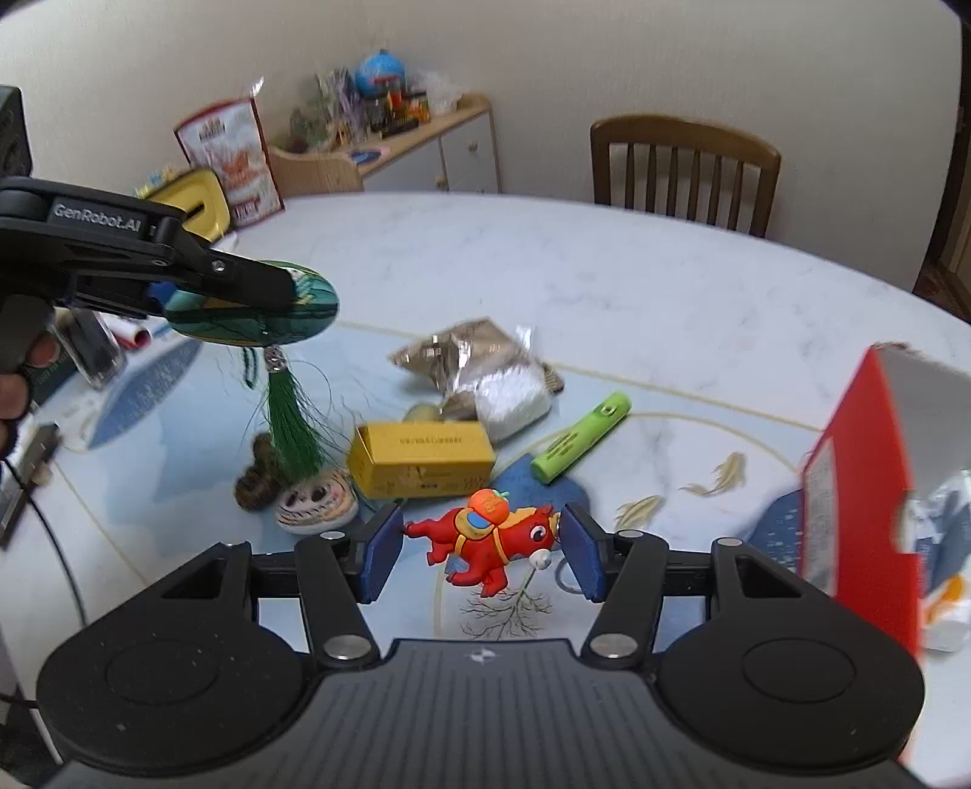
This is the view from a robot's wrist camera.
[request] Range to the yellow box? Tell me briefly.
[reply] The yellow box is at a depth of 23.9 centimeters.
[request] Range to the green tube? Tell me briefly.
[reply] The green tube is at a depth of 27.1 centimeters.
[request] Range to the red horse toy? Use a full sentence.
[reply] The red horse toy is at a depth of 14.1 centimeters.
[request] How broad is the yellow box? Tell me briefly.
[reply] For the yellow box, the width is 4.3 centimeters.
[request] Judging from the image, how far is the green tube near column 579, row 442 from the red horse toy near column 485, row 539? Use a full sentence.
[reply] The green tube and the red horse toy are 14.4 centimeters apart.
[request] Give the true size of the yellow box along its longest axis. Use a full sentence.
[reply] Measured along its longest side, the yellow box is about 8.5 centimeters.
